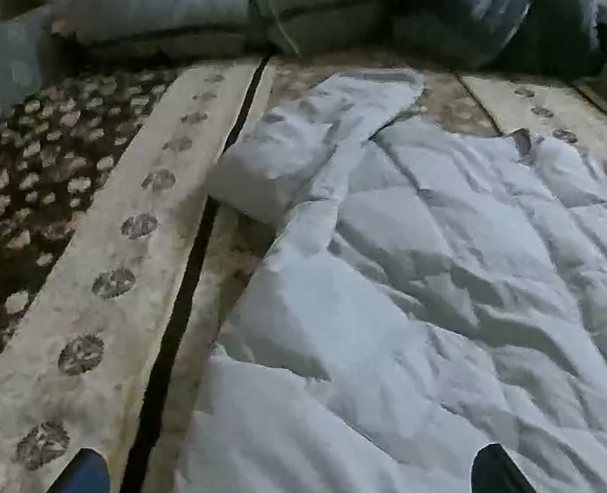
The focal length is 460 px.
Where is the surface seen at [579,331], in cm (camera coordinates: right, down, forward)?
(20.3, 5.4, 29.5)

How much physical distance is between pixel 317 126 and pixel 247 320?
1.067ft

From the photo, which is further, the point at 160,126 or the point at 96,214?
the point at 160,126

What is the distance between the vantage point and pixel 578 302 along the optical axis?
0.332 metres

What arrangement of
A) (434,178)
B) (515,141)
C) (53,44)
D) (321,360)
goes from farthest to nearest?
(53,44), (515,141), (434,178), (321,360)

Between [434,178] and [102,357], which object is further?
[434,178]

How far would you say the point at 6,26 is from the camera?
0.950 metres

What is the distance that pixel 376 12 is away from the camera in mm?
1009

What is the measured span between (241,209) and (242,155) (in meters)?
0.060

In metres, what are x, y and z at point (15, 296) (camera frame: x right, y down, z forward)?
(-0.312, 0.043, 0.436)

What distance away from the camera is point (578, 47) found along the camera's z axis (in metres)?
0.891

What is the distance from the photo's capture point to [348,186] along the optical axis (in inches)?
18.34

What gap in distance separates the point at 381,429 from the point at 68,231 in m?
0.464

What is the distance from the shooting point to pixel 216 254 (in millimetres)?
475

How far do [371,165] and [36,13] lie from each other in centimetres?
117.5

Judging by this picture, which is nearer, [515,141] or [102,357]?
[102,357]

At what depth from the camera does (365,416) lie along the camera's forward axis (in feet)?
0.758

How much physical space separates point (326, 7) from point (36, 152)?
0.710m

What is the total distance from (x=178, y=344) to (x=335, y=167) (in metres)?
0.218

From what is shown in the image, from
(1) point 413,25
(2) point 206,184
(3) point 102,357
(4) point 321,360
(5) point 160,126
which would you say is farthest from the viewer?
(1) point 413,25

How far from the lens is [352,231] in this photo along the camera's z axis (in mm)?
410

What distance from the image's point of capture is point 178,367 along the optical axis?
34.8cm

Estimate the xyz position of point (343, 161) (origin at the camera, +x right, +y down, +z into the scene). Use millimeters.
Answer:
(39, -84, 454)
